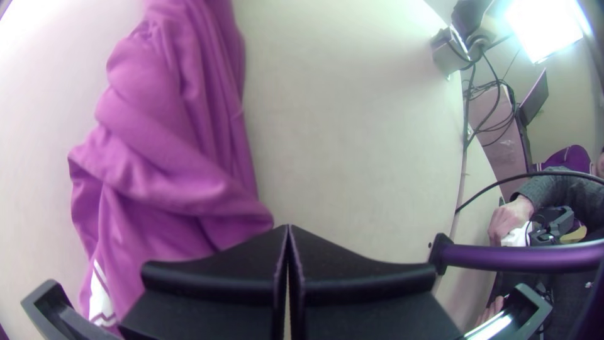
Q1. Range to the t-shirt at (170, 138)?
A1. approximately 3.5 in

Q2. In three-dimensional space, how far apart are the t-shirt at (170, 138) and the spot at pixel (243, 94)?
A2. approximately 3.2 in

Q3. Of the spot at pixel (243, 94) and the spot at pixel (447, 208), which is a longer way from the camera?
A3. the spot at pixel (447, 208)

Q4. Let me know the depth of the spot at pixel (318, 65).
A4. approximately 7.2 in

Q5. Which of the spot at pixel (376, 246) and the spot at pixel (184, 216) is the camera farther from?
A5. the spot at pixel (376, 246)

